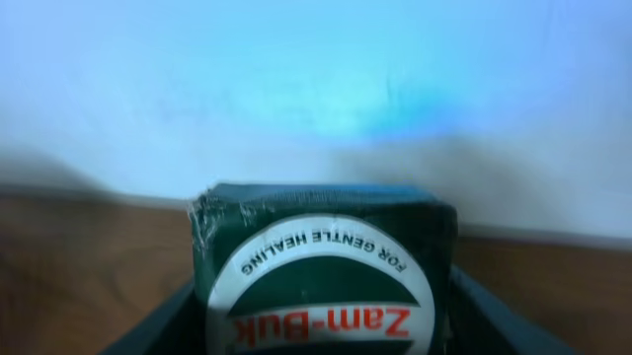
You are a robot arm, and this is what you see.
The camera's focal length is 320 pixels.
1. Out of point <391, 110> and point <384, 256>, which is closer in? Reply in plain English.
Point <384, 256> is closest.
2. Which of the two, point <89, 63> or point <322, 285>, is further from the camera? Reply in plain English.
Farther: point <89, 63>
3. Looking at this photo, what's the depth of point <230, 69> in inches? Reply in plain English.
8.9 inches or so.
